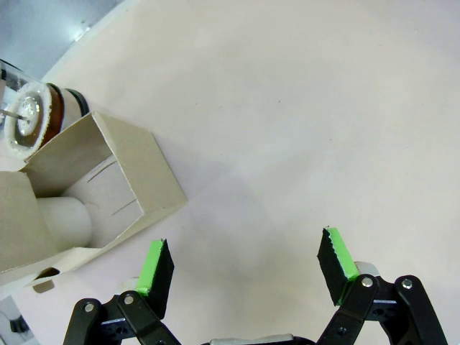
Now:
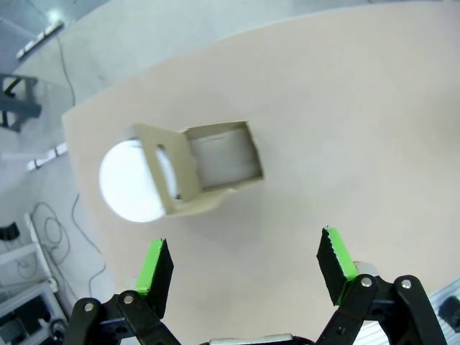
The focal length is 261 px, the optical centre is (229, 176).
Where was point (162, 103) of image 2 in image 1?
hidden
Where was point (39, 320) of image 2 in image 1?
out of view
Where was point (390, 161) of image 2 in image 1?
[397, 110]
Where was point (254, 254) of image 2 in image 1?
[215, 331]
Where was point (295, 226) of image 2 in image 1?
[269, 272]
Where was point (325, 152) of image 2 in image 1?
[282, 130]
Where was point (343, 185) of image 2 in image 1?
[331, 175]
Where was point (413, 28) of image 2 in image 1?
out of view
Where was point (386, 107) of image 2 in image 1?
[356, 31]
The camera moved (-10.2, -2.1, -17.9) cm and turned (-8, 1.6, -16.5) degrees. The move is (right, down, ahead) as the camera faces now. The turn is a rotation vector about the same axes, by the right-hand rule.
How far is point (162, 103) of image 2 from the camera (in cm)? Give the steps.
Same point in image 1: hidden, so can't triangulate
Depth by eye ~ 43.2 cm
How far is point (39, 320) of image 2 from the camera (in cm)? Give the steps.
Same point in image 1: out of view, so can't triangulate
Depth by eye ~ 115.8 cm
